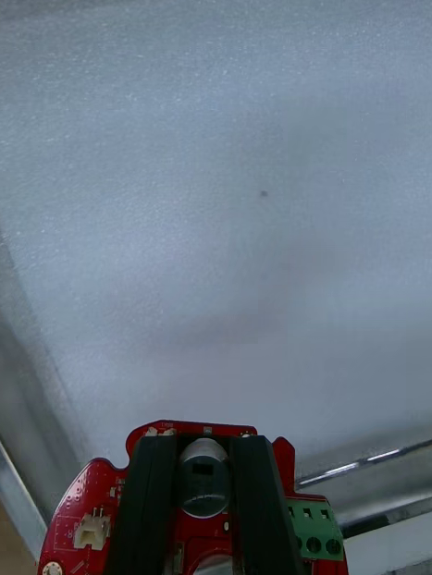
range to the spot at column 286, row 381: 17.5 centimetres
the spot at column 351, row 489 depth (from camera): 19.4 centimetres
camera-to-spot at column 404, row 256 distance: 16.3 centimetres
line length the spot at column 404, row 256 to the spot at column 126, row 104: 13.1 centimetres
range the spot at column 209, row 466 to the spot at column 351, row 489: 13.4 centimetres
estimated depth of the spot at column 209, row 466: 9.7 centimetres
